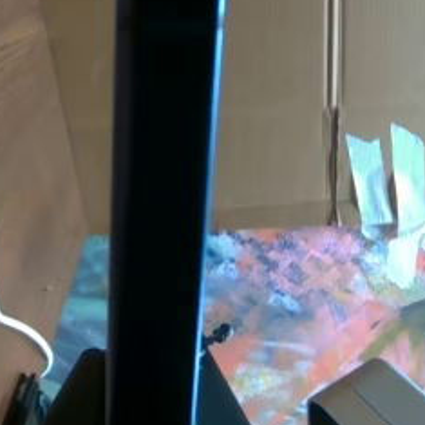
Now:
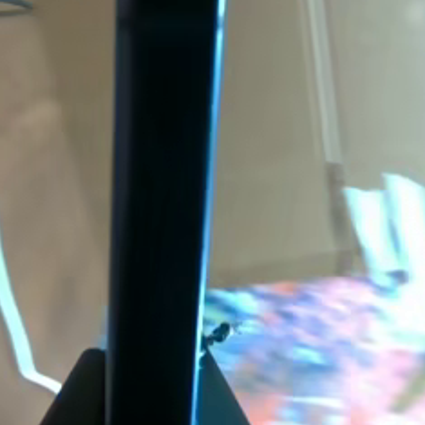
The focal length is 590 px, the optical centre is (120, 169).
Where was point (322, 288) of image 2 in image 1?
[307, 237]
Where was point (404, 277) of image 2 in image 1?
[391, 231]
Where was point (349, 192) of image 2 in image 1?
[349, 141]
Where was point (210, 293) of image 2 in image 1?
hidden
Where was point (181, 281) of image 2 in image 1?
on the gripper
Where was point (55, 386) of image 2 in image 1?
[26, 326]
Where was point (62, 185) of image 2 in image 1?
[44, 112]
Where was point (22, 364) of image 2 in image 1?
out of view
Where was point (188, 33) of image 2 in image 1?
on the gripper
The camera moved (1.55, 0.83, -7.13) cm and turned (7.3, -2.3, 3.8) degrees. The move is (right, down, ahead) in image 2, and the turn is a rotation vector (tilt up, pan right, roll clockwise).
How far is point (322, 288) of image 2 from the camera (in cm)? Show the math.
Match in image 1: (307, 237)
Lens distortion: small
Corrected for the turn = (307, 237) rotated by (-7.3, 2.3, -3.8) degrees = (345, 302)
Disparity in x = 345 - 322 = 23 px
Pixels from centre = 345 - 120 = 225 px
Depth = (focal length * move right - pixels from centre * move ahead) / disparity = (590 * 1.55 - 225 * (-7.13)) / 23 = (914.5 - (-1604.25)) / 23 = 2518.75 / 23 = 109.5 cm
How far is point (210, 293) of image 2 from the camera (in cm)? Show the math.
Match in image 1: hidden, so can't triangulate
Depth ≈ 113.2 cm
